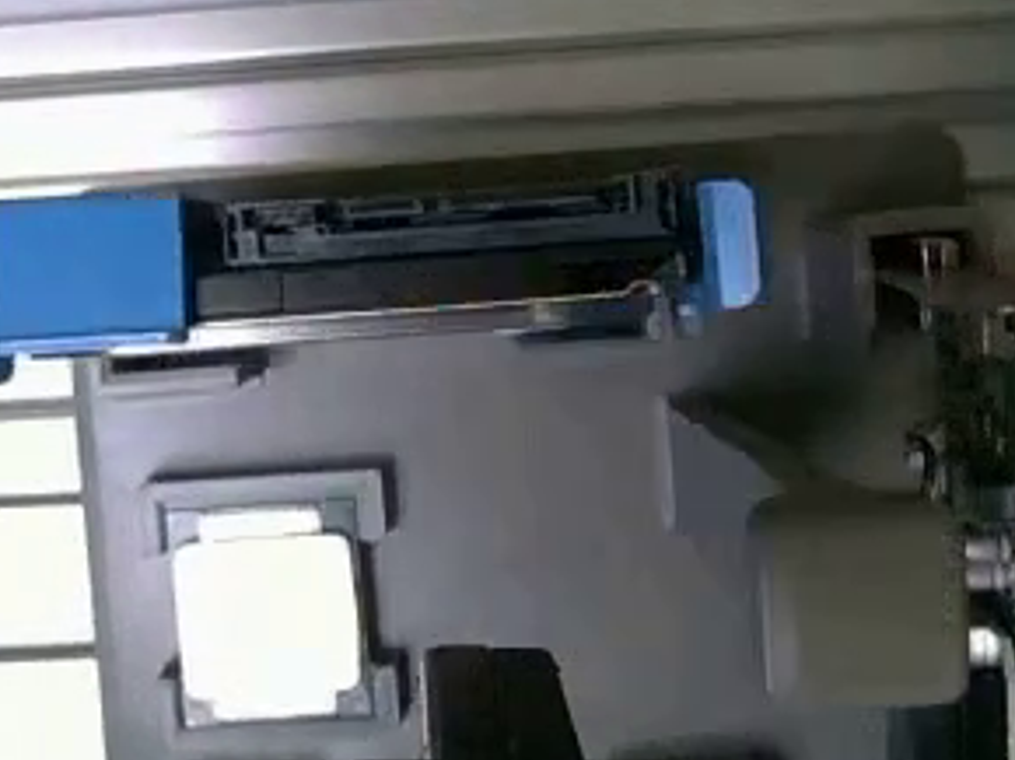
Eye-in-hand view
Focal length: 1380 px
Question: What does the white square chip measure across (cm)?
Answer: 4.2 centimetres

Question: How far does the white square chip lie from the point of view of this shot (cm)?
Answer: 32.0 centimetres

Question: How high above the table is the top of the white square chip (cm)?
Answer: 2.2 centimetres

